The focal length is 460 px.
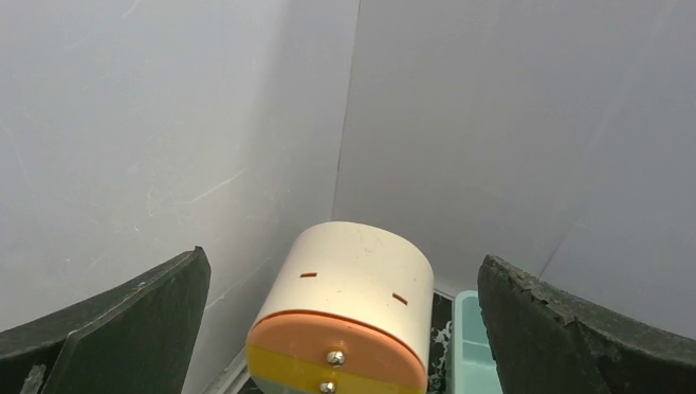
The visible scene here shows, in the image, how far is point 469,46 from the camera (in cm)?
66.2

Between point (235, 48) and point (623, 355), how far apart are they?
46.8 centimetres

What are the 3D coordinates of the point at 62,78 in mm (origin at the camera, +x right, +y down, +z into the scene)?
(-200, -83, 320)

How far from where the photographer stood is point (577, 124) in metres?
0.65

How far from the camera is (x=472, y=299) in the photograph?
689 millimetres

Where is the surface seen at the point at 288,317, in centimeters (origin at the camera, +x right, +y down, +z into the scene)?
(-6.7, 13.4, 50.9)

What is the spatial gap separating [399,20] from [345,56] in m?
0.10

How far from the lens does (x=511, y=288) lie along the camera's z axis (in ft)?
0.39

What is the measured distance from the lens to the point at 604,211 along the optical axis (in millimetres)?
688

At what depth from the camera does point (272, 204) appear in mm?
685

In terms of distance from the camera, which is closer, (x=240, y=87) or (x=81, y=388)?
(x=81, y=388)

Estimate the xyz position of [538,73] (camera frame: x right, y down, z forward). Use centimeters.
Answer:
(26.6, -17.2, 63.7)

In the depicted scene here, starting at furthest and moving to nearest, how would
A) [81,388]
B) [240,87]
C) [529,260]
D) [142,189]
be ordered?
[529,260], [240,87], [142,189], [81,388]

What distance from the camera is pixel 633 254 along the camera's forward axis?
27.52 inches

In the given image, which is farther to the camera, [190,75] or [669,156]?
[669,156]

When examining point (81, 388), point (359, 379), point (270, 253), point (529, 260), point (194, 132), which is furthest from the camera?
point (529, 260)

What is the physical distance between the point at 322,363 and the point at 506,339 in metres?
0.45

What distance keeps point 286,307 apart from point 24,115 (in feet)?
1.04

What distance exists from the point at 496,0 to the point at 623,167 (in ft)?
0.97

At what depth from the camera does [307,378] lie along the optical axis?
56.4 centimetres

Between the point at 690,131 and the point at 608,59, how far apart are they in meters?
0.14

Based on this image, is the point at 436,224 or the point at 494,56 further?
the point at 436,224

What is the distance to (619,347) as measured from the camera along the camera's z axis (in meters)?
0.07
